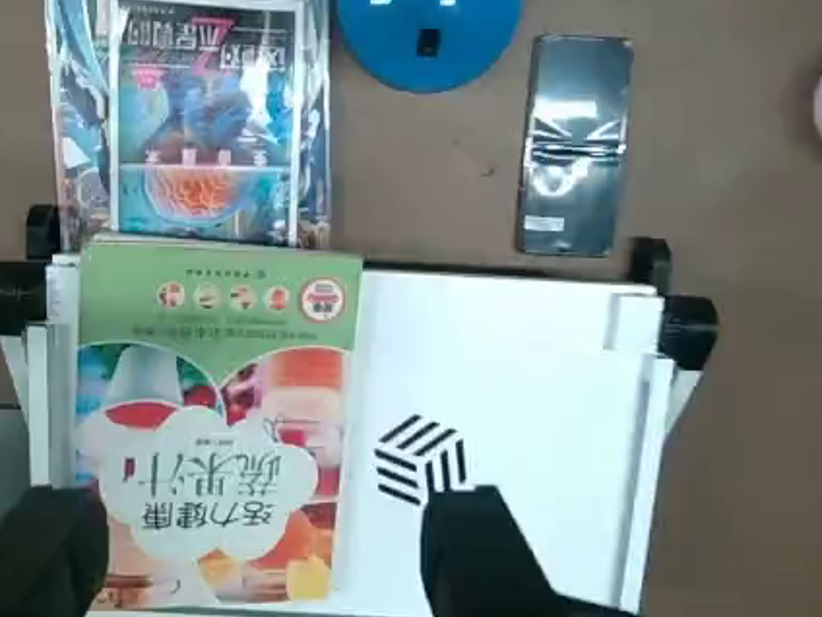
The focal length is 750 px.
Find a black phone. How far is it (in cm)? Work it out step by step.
Pixel: (580, 144)
Edges: (565, 256), (583, 35)
Size in pixels = √((583 − 565)² + (256 − 35)²) = 222 px
Actual size ≈ 16.8 cm
Distance from the camera = focal length × actual size / size in pixels = 750 × 16.8 / 222 = 56.8 cm
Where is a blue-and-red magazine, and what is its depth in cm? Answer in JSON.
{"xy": [194, 90], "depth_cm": 55.0}
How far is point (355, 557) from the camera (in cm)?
52.0
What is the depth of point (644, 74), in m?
0.57
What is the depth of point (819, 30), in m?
0.56
